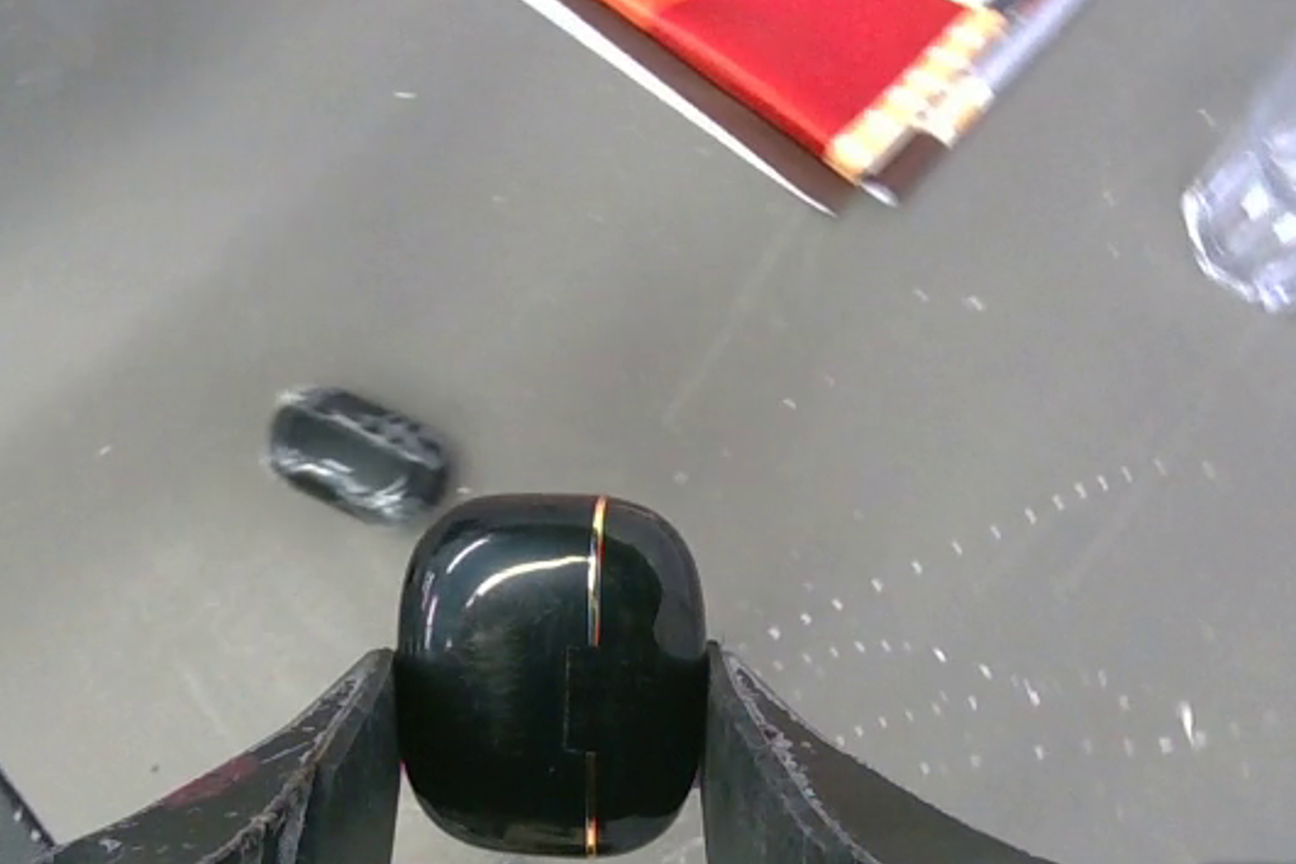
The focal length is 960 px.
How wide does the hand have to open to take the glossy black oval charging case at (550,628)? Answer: 4.4 cm
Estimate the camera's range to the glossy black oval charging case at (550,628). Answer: 13.0 cm
